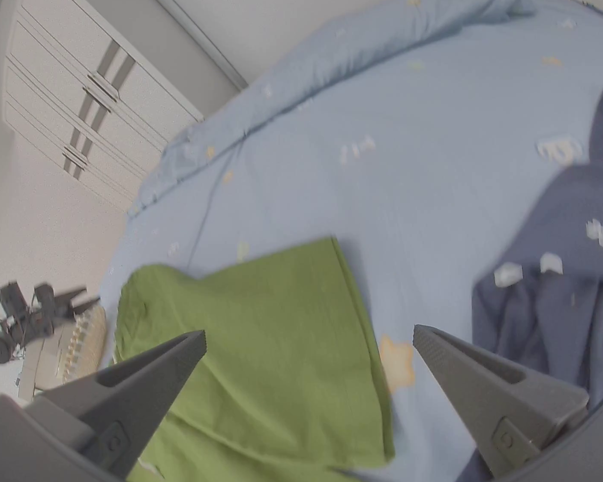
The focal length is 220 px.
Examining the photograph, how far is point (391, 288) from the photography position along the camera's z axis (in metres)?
0.17

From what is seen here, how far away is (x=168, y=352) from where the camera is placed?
7.0 centimetres

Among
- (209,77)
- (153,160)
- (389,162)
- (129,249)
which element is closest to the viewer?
(389,162)

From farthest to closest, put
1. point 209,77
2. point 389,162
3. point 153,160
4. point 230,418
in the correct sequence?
point 153,160, point 209,77, point 389,162, point 230,418

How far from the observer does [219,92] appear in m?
1.13

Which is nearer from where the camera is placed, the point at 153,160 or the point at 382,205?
the point at 382,205

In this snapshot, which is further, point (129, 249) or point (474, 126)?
point (129, 249)

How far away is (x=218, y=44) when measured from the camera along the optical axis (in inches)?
41.20

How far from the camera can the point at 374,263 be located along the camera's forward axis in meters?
0.18

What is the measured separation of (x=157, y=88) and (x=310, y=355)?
1.33 meters

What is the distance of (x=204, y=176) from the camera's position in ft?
1.83

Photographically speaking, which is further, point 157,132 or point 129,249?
point 157,132

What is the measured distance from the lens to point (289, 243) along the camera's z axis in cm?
25.3

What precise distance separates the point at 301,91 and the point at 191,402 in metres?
0.57

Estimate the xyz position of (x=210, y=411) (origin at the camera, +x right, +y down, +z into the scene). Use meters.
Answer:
(-0.087, 0.166, 0.176)

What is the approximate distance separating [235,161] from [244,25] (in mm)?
1210

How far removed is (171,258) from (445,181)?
0.48 meters

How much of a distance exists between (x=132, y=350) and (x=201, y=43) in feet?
5.35

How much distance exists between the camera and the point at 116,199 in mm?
1651

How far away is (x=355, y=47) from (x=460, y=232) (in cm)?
43.9

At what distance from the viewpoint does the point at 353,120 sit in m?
0.30

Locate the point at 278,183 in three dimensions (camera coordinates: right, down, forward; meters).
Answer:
(-0.035, -0.087, 0.329)

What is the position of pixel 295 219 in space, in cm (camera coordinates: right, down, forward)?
(-0.8, -2.6, 26.7)
